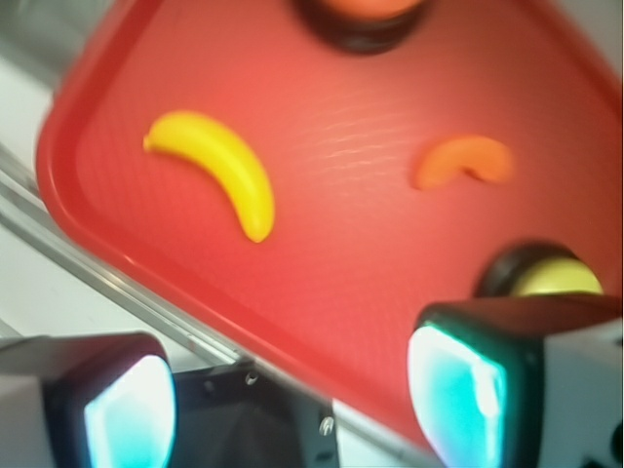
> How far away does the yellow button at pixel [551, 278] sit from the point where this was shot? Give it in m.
0.182 m
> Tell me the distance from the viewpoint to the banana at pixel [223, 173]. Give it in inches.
7.0 in
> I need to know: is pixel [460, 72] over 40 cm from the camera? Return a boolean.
false
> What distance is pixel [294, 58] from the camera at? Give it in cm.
18.6 cm
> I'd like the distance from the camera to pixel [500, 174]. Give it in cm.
19.7 cm
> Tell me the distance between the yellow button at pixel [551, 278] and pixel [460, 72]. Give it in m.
0.137 m
